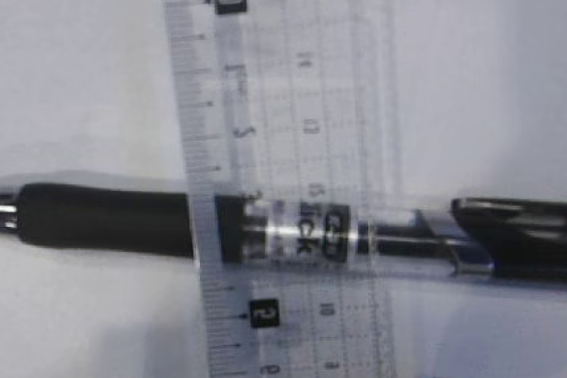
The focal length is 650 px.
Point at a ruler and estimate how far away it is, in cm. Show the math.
Location: (274, 51)
Edges: (203, 296), (376, 280)
Size in pixels = √((376 - 203)² + (296 - 280)²) = 174 px
Physical size ≈ 3.1 cm
Depth = focal length × physical size / size in pixels = 650 × 3.1 / 174 = 11.6 cm
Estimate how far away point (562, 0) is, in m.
0.110
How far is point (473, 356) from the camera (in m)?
0.123
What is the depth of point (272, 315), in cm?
11.4
